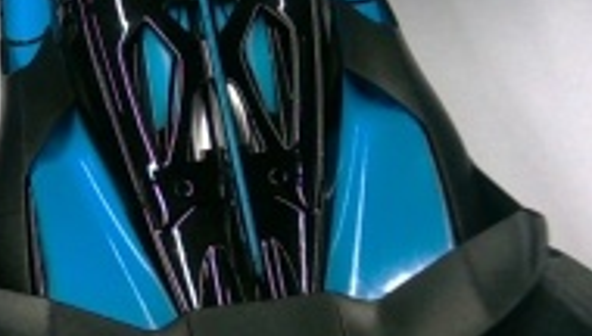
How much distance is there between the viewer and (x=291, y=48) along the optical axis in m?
0.089

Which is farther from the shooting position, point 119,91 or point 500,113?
point 500,113

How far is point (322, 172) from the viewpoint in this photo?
0.272 ft

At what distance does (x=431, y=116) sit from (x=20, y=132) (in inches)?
2.03

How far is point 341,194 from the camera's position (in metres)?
0.083

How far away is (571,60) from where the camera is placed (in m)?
0.141

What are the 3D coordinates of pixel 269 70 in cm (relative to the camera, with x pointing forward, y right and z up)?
(8.7, -0.4, 1.2)

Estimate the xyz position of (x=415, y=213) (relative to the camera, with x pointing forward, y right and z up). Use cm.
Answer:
(8.3, 1.4, -0.5)

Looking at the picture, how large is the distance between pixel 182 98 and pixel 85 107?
0.041ft

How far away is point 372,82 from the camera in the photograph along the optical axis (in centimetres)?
9.1

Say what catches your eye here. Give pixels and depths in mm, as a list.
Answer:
- car (204,91): 83 mm

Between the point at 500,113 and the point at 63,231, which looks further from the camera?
the point at 500,113

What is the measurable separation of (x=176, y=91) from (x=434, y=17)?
7.5 cm

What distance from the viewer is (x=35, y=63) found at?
0.087m

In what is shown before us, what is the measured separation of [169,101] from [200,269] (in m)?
0.022

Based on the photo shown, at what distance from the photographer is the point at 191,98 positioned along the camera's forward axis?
0.271ft

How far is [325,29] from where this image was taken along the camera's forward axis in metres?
0.092
